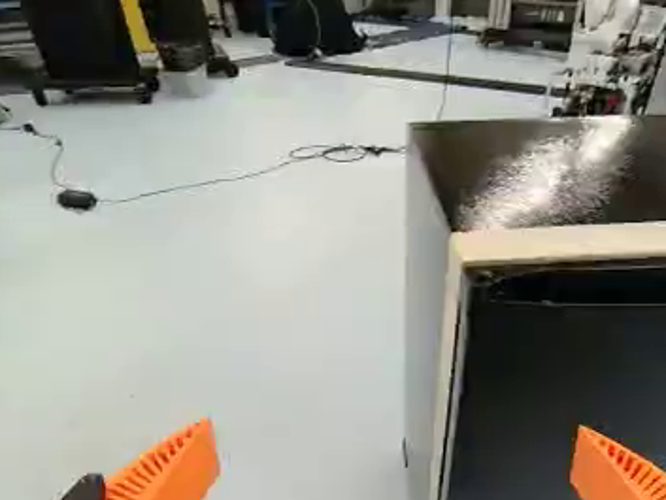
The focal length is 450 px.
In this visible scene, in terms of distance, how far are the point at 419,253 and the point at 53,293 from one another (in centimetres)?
174.9

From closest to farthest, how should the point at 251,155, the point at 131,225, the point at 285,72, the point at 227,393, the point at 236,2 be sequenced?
the point at 227,393
the point at 131,225
the point at 251,155
the point at 285,72
the point at 236,2

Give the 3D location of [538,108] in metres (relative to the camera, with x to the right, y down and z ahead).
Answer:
(1.740, -1.181, 3.874)

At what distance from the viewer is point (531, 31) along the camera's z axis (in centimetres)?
544.6

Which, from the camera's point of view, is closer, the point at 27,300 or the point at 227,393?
the point at 227,393

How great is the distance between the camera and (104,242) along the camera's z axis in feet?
7.346

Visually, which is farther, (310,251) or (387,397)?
(310,251)

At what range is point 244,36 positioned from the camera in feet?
22.309

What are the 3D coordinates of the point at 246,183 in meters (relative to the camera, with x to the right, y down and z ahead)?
(-0.470, -0.344, 2.731)

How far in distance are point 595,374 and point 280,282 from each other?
151.9cm

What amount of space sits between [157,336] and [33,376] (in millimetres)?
363

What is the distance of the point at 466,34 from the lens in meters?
6.684

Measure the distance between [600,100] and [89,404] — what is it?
9.956ft

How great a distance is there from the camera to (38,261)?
2.126 metres

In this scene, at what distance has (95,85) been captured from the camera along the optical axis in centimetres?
439.6

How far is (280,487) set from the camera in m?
1.023

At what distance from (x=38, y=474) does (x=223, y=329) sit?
0.643 metres

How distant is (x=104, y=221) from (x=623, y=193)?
2.427 m

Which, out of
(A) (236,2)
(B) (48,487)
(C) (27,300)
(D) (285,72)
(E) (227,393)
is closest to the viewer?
(B) (48,487)

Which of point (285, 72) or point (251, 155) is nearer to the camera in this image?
point (251, 155)

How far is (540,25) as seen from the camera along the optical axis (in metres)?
5.401

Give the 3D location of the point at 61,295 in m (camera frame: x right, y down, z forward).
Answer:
(-1.024, 0.190, 1.870)

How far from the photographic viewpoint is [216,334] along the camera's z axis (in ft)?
5.148
